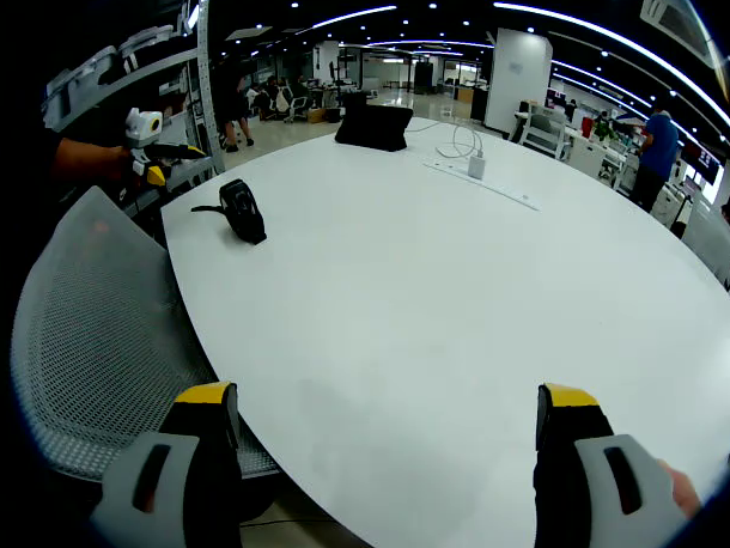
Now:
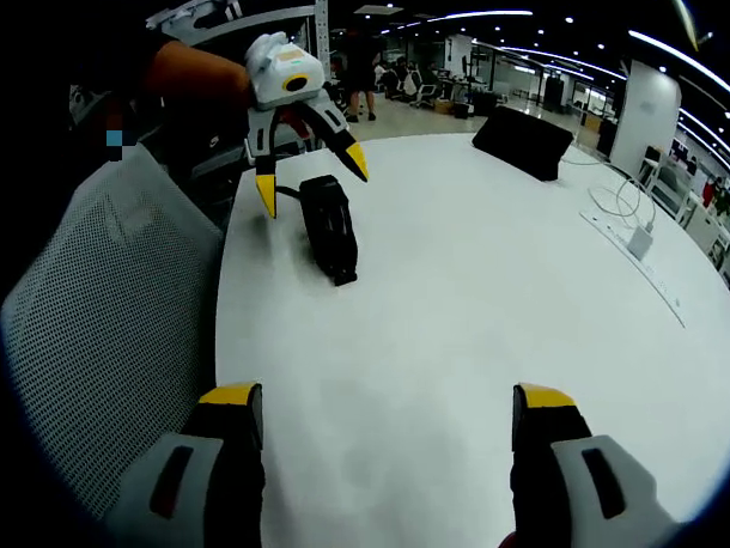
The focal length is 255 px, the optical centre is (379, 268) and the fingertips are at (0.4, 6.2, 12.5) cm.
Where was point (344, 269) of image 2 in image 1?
[257, 234]
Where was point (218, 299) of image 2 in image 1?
[182, 295]
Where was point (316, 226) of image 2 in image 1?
[234, 212]
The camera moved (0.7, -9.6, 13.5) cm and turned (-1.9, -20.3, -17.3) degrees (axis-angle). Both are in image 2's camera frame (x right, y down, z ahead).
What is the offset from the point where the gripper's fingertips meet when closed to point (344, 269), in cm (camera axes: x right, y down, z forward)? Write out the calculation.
Same point in image 1: (257, 234)
Lens distortion: too large to triangulate
Depth by eye ≈ 25.3 cm
Right of the camera = (x − centre x) × depth / focal length = (344 − 379) × 25.3 / 255 = -3.5 cm
Down from the camera = (y − centre y) × depth / focal length = (269 − 268) × 25.3 / 255 = 0.1 cm
From the fingertips = (right, down, depth) − fingertips = (-3.5, 0.1, 25.3) − (0.4, 6.2, 12.5) = (-3.9, -6.1, 12.8) cm
Between the fingers? no
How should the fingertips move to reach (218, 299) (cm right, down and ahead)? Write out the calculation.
Same point in image 1: (182, 295)
Lens distortion: too large to triangulate
Depth by eye ≈ 24.6 cm
Right of the camera ≈ -18.3 cm
Down from the camera ≈ 3.6 cm
From the fingertips = (right, down, depth) − fingertips = (-18.3, 3.6, 24.6) − (0.4, 6.2, 12.5) = (-18.7, -2.6, 12.1) cm
Between the fingers? no
